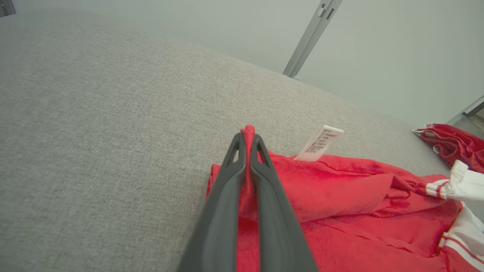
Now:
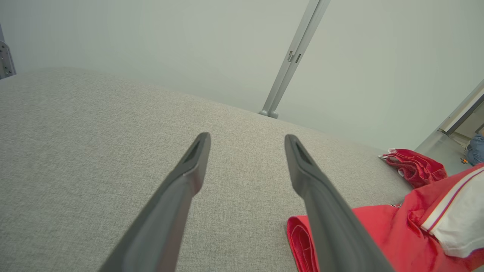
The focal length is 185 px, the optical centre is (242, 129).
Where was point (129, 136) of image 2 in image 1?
[145, 86]
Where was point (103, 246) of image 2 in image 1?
[120, 210]
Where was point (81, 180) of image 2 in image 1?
[89, 132]
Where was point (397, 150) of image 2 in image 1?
[434, 125]
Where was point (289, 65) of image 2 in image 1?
[319, 21]
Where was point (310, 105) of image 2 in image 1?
[336, 71]
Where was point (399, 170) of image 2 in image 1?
[434, 146]
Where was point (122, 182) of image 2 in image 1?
[139, 137]
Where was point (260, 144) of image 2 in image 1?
[292, 107]
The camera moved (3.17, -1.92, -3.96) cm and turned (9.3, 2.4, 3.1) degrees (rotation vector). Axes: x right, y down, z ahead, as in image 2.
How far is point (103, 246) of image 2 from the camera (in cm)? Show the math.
Match in image 1: (120, 210)
Lens distortion: too large to triangulate
Estimated depth: about 15.1 cm
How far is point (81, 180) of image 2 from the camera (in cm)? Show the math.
Match in image 1: (89, 132)
Lens distortion: too large to triangulate
Estimated depth: about 18.5 cm
